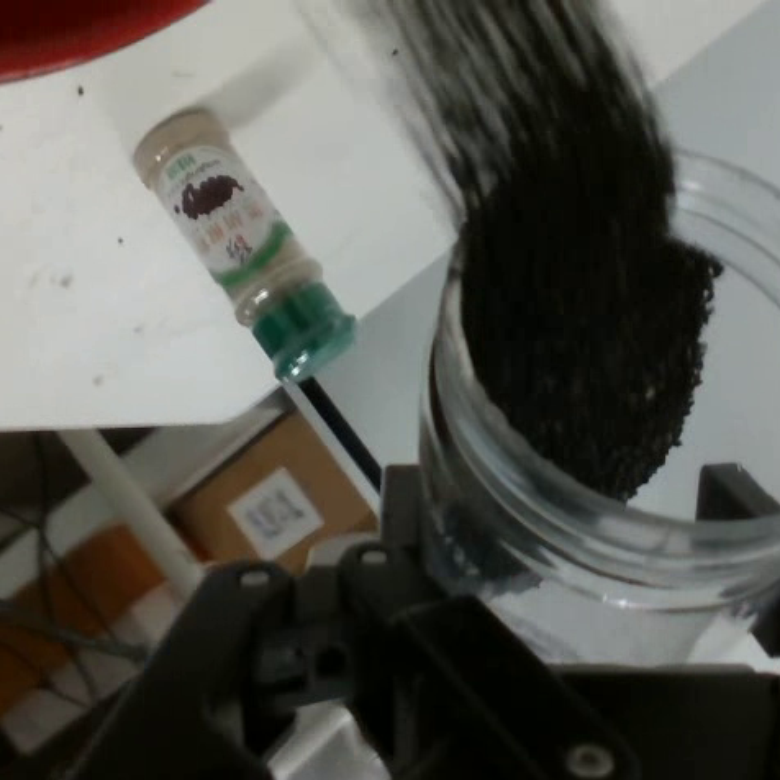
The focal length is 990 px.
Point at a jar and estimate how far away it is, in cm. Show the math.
Location: (185, 159)
Opposite edges: (161, 123), (326, 361)
Apparent span = √((326 − 161)² + (361 − 123)²) = 290 px
True span ≈ 10.7 cm
Distance from the camera = focal length × true span / apparent span = 990 × 10.7 / 290 = 36.5 cm
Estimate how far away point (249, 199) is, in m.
0.370
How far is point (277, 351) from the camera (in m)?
0.363
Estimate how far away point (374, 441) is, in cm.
96.0
